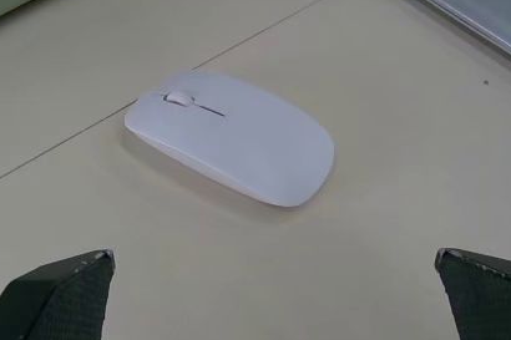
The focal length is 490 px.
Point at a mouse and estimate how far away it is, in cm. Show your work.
Location: (233, 136)
Edges: (152, 91), (325, 178)
Apparent size = sqrt((325 - 152)**2 + (178 - 91)**2) = 194 px
Physical size ~ 11.3 cm
Depth = focal length * physical size / apparent size = 490 * 11.3 / 194 = 28.5 cm
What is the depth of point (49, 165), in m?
0.297
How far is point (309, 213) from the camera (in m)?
0.253
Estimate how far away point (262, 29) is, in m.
0.336
